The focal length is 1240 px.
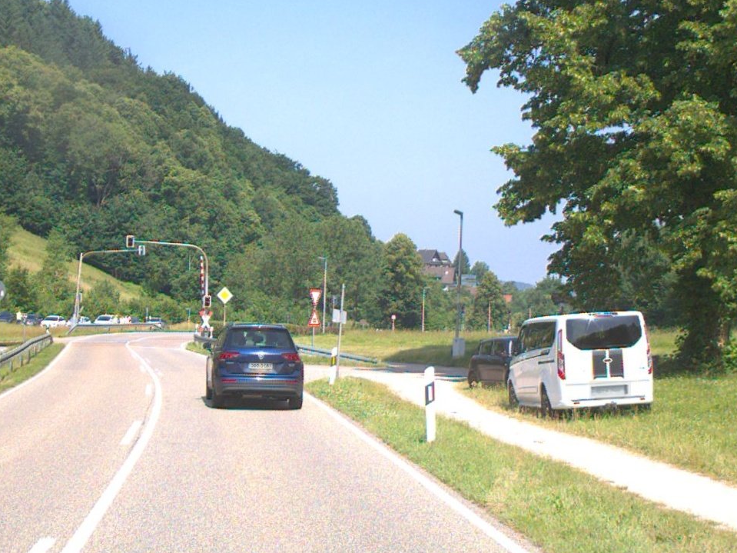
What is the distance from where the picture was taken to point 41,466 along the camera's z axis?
1415 centimetres

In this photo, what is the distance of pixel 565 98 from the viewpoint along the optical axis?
3605 centimetres

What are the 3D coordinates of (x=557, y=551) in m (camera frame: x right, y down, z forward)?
(1.37, 1.91, 9.07)

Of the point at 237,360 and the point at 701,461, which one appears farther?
the point at 237,360

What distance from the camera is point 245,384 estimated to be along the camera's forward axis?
2325 centimetres

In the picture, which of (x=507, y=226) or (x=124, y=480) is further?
(x=507, y=226)

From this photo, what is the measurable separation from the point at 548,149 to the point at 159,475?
24.9 m

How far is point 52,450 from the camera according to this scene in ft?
52.7

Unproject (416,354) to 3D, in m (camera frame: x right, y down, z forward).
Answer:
(2.15, 3.31, 55.56)

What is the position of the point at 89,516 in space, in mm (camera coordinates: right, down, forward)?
(-2361, 1937, 10309)

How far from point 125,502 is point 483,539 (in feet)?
11.4

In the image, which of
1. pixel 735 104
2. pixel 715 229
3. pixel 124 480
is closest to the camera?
pixel 124 480

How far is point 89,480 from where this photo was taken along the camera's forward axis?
42.2ft

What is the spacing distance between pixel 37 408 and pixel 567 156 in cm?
1773

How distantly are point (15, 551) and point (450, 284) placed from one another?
148 ft

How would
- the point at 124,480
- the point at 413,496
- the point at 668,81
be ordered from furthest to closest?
1. the point at 668,81
2. the point at 124,480
3. the point at 413,496

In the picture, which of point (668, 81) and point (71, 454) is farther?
point (668, 81)

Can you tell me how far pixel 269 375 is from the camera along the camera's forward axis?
23.3m

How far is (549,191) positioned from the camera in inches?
1452

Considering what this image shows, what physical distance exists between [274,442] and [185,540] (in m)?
8.53

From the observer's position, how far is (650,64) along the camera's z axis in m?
36.5

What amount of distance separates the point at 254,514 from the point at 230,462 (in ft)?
13.9

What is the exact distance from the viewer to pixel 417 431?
59.2 feet
